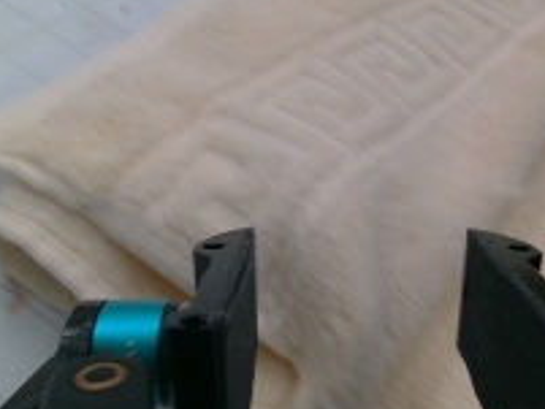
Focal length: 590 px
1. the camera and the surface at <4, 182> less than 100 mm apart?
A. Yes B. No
B
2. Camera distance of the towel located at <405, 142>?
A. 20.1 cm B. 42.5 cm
A
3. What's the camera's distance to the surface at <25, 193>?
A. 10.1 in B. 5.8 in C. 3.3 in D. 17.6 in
B
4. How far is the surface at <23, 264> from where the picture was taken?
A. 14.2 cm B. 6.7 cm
A
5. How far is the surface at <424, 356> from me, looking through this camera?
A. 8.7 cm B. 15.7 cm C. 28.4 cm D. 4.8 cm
B
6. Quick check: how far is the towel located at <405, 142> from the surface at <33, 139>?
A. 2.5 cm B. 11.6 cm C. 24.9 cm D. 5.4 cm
B
